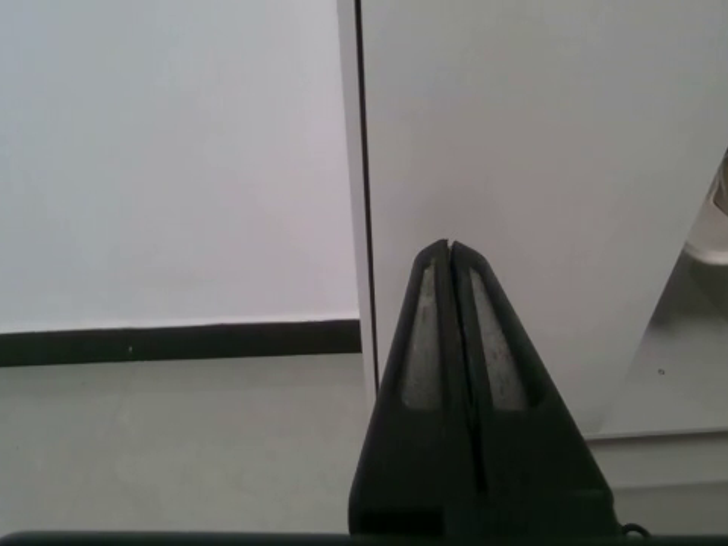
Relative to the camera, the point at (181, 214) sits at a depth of 27.4 inches.
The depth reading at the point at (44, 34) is 22.0 inches.
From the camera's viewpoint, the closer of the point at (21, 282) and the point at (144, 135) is the point at (144, 135).
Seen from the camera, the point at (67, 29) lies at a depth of 21.9 inches.
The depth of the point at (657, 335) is 26.0 inches.
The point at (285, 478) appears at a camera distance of 27.6 inches.
